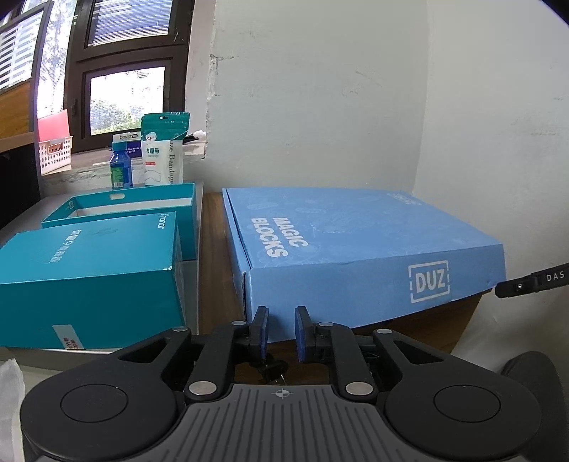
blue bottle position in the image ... [121, 167]
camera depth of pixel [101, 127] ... 1132 millimetres.
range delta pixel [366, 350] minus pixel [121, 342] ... -46 millimetres.
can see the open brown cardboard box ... Nope.
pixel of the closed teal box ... [89, 277]
